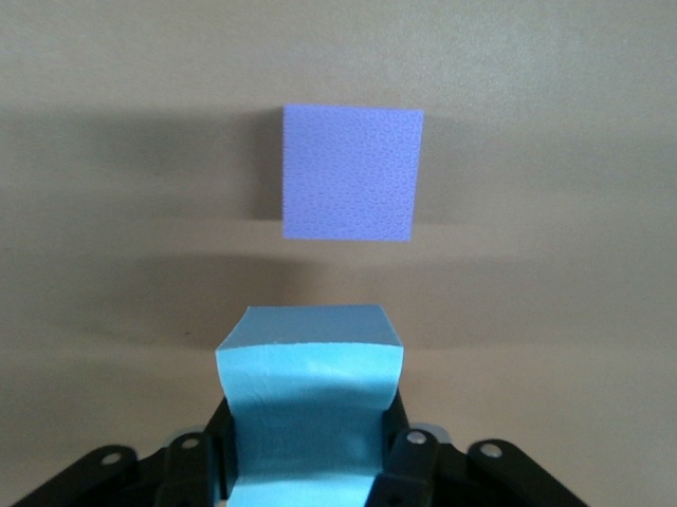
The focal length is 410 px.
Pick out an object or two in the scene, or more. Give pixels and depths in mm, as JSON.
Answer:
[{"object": "held blue block", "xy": [309, 406], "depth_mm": 132}, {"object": "purple block", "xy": [352, 172], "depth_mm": 177}]

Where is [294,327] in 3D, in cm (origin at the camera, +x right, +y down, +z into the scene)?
(-1.7, 2.6, 14.6)

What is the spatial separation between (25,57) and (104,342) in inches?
6.71

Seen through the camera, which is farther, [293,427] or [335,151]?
[335,151]

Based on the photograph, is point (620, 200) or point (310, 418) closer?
point (310, 418)

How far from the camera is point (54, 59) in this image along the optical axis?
20.8 centimetres

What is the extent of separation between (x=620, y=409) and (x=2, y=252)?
0.443 metres

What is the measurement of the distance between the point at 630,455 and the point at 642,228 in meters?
0.202

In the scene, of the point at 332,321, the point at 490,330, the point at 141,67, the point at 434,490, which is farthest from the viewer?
the point at 490,330

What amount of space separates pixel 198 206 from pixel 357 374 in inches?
6.14

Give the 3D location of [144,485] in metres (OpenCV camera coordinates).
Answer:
(-0.051, 0.059, 0.104)

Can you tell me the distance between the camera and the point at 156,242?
246mm

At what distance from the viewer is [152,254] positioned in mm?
248

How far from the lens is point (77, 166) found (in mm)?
227

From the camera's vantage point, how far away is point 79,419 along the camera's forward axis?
28.9cm

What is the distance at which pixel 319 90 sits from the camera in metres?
0.220

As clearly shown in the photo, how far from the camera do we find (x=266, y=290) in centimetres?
26.2

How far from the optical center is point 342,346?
12.9 cm
